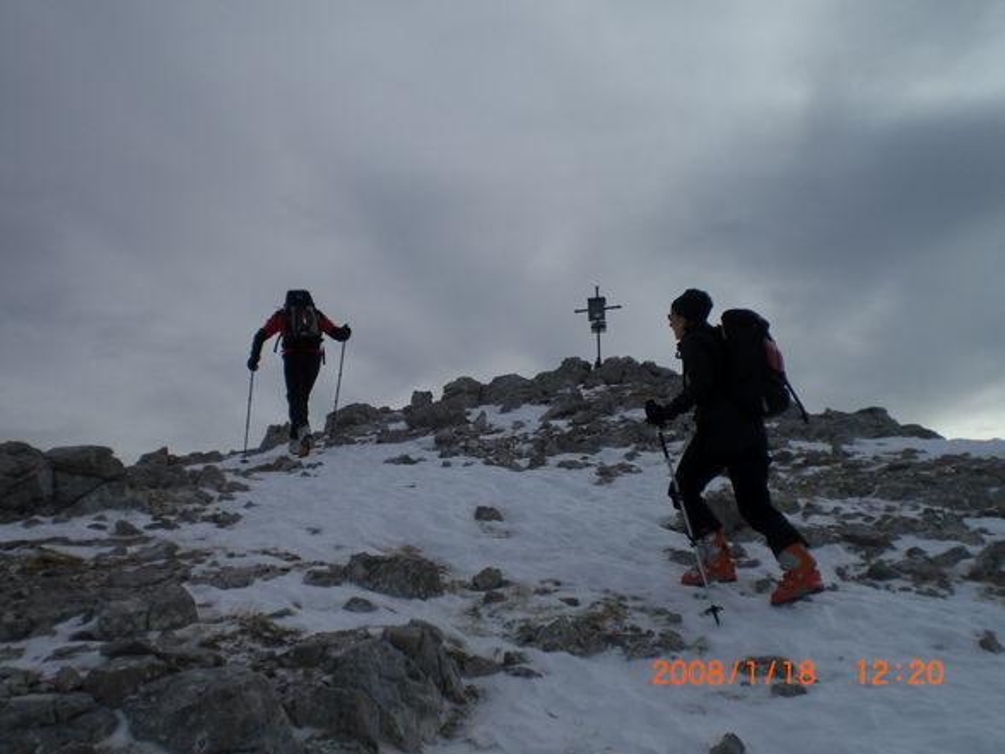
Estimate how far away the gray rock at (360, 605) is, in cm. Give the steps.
Endpoints: (344, 602), (378, 608)
Real size ~ 28.7 cm
Apparent size = sqrt((378 - 344)**2 + (608 - 602)**2) = 35 px
Focal length ~ 660 px
Distance from the camera = focal length * real size / apparent size = 660 * 28.7 / 35 = 541.2 cm
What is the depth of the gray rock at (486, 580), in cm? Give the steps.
Endpoints: (470, 581), (506, 581)
Real size ~ 36.4 cm
Apparent size = 506 - 470 = 36 px
Distance from the camera = focal length * real size / apparent size = 660 * 36.4 / 36 = 667.3 cm
